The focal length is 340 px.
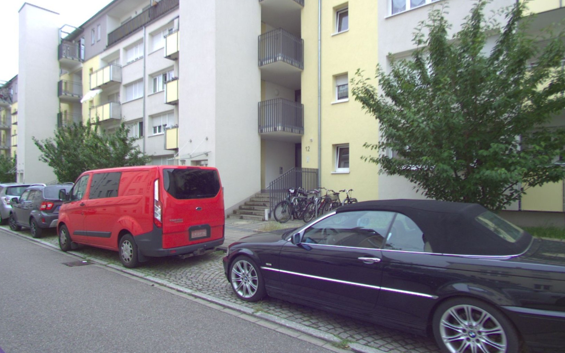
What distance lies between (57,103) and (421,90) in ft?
105

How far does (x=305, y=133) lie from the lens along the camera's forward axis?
1501 cm

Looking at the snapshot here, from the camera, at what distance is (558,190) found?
9904 millimetres

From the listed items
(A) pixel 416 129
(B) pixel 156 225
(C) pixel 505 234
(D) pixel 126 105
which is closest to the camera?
(C) pixel 505 234

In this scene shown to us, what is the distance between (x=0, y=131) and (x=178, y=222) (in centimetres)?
5488

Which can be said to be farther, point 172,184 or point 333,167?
point 333,167

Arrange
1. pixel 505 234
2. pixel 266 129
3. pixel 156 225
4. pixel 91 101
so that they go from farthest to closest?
pixel 91 101, pixel 266 129, pixel 156 225, pixel 505 234

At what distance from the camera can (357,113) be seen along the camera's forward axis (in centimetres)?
1354

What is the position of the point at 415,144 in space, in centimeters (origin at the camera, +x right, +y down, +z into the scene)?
(290, -67, 772)

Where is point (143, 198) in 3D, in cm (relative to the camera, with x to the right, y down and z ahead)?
(-254, 38, 612)

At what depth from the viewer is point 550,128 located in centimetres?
775

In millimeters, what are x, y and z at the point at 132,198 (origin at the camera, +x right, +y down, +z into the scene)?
(-2827, 393, 6319)

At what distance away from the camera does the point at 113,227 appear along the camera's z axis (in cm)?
660

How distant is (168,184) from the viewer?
243 inches

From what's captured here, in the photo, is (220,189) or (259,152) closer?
(220,189)

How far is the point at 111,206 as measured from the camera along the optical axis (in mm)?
6673

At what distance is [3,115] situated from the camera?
4766cm

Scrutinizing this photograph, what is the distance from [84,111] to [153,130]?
11221 mm

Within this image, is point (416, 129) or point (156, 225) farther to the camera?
point (416, 129)

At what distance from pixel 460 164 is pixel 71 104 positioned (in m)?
34.4

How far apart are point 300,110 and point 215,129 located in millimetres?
4222

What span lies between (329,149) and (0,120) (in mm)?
55616

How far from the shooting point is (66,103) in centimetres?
3089
